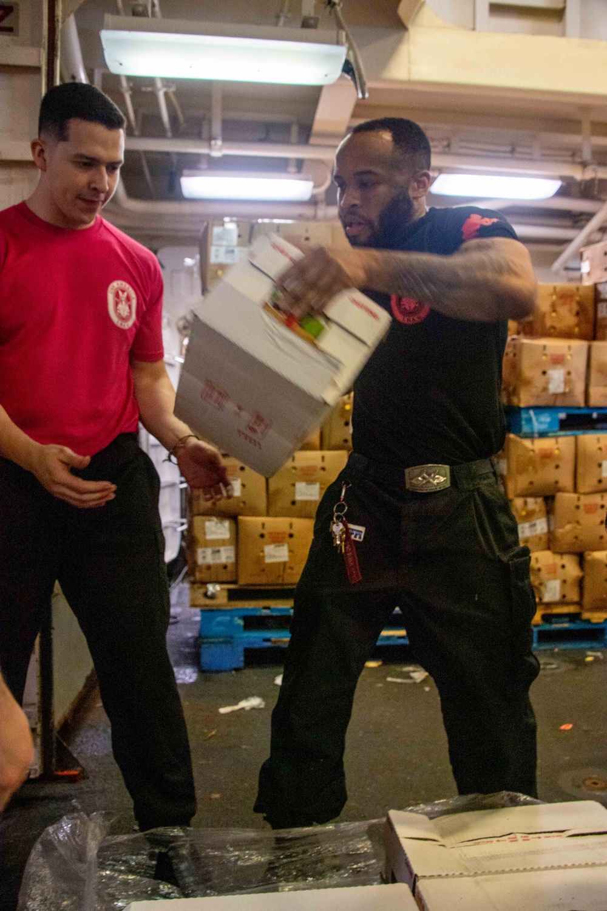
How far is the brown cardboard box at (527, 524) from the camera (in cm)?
408.6
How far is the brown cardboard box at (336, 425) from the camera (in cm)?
390.6
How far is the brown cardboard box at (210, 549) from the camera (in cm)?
384.8
